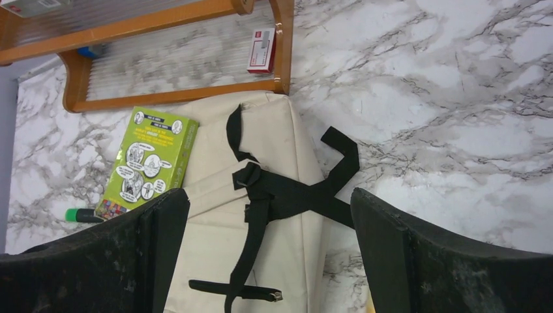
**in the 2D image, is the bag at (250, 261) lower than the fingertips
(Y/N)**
Y.

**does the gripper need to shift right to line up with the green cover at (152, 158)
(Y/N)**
N.

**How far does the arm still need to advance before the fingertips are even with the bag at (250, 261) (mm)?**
44

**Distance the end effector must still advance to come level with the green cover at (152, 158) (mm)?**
208

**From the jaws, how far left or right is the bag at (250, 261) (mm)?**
28 left

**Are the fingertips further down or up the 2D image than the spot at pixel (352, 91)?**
Down.

